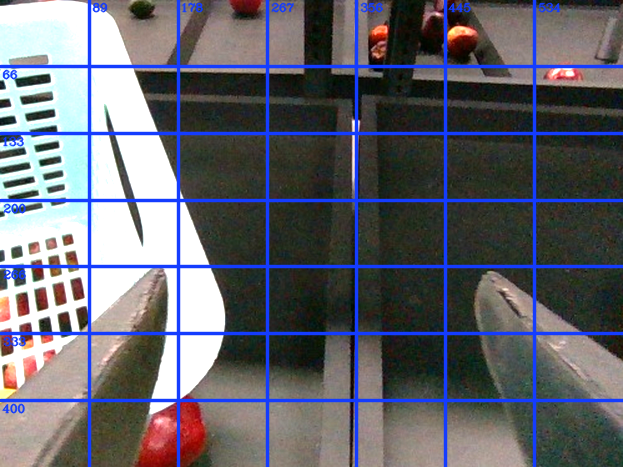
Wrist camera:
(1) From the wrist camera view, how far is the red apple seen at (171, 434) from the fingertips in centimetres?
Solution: 40.7 centimetres.
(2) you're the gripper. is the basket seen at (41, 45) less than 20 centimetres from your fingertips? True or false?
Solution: False.
